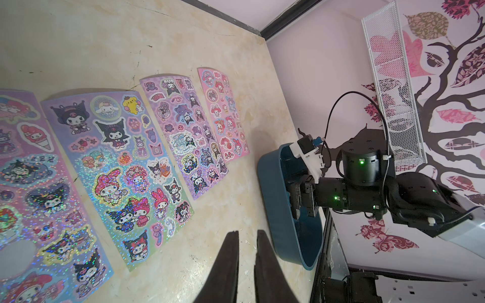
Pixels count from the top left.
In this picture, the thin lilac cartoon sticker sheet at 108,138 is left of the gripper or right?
Left, that's it.
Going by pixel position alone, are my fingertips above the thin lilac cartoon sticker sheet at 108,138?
No.
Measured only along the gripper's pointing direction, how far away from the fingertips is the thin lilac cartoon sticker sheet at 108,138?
Something like 99 millimetres.
